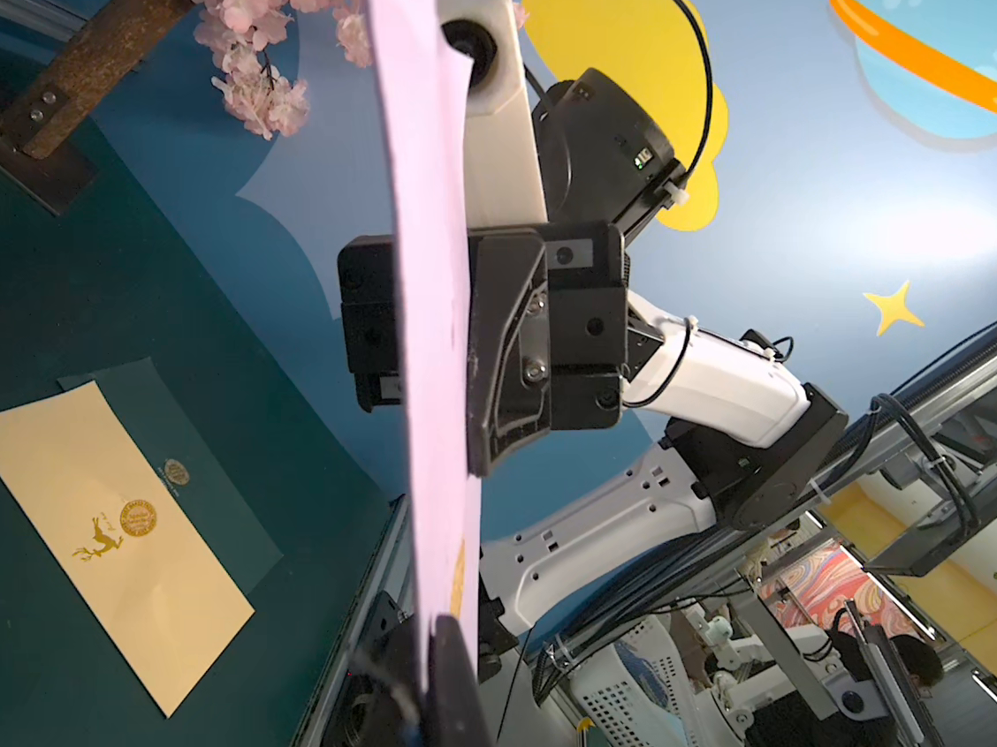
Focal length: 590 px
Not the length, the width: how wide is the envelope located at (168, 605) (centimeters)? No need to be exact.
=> 10 cm
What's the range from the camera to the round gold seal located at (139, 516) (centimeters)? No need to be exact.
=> Looks like 44 cm.
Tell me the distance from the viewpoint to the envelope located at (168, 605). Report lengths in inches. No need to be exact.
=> It's about 16 in away.
